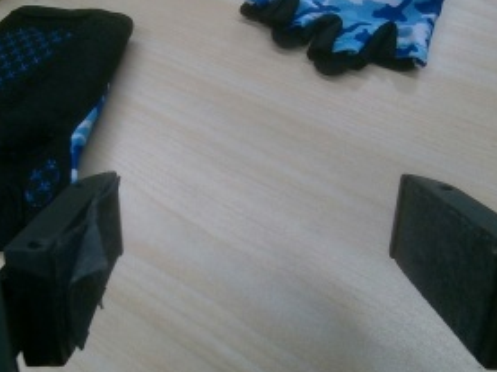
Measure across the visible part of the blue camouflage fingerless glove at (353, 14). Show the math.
Physical size ~ 9.2 cm
Edge pixels: (243, 14), (438, 14)
Size in the image = 438 - 243 = 195 px
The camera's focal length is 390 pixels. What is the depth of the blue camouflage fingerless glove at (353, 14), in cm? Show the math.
Distance from the camera = focal length * physical size / size in the image = 390 * 9.2 / 195 = 18.4 cm
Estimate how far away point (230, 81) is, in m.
0.180
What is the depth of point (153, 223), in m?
0.145
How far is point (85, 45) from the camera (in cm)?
17.8
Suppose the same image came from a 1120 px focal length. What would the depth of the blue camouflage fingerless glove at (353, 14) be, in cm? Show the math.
Distance from the camera = focal length * physical size / size in the image = 1120 * 9.2 / 195 = 52.8 cm
